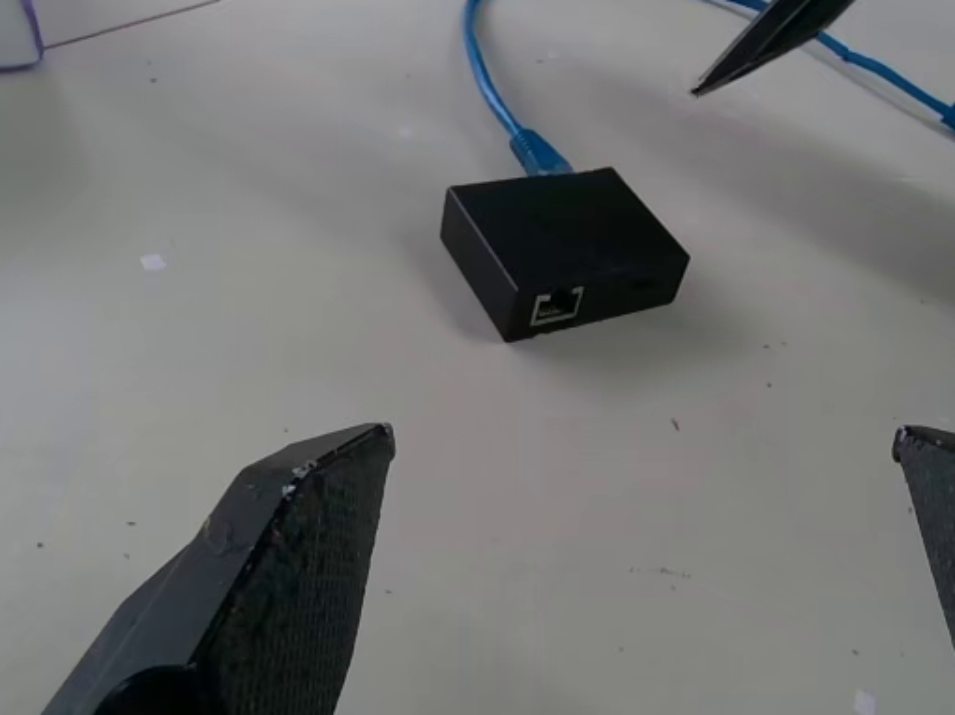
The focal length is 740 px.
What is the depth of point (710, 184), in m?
0.269
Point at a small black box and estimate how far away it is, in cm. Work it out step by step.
Position in the image: (555, 251)
Opposite edges: (461, 269), (657, 221)
Size in the image = sqrt((657 - 461)^2 + (269 - 221)^2) = 202 px
Physical size: about 6.0 cm
Distance from the camera = focal length * physical size / size in the image = 740 * 6.0 / 202 = 22.0 cm
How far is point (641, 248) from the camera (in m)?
0.211
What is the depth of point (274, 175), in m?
0.220
